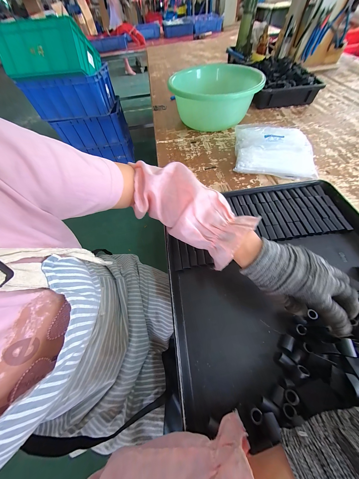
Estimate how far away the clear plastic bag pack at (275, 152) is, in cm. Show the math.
Endpoints: (234, 147), (313, 155)
Actual span ≈ 23.5 cm
Span in the image = √((313 − 234)² + (155 − 147)²) = 79 px
Focal length ≈ 160 px
Depth = focal length × actual span / span in the image = 160 × 23.5 / 79 = 47.6 cm
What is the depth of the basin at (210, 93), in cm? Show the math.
Endpoints: (167, 83), (265, 83)
Actual span ≈ 35.6 cm
Span in the image = 265 − 167 = 98 px
Depth = focal length × actual span / span in the image = 160 × 35.6 / 98 = 58.1 cm
